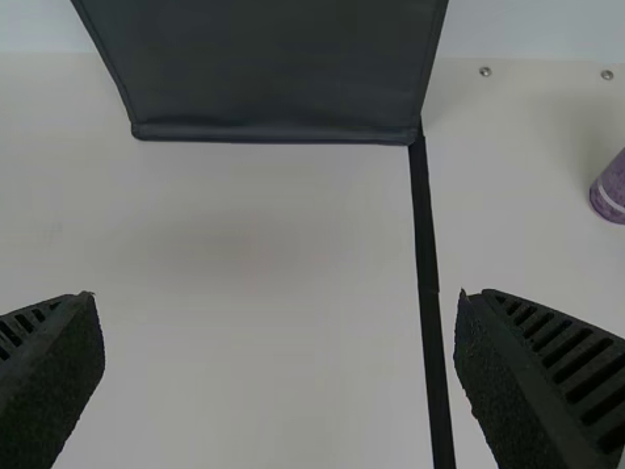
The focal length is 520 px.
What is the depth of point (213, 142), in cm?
53.7
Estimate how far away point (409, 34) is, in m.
0.427
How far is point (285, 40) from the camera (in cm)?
43.4
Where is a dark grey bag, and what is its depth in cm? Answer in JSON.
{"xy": [223, 49], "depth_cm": 44.3}
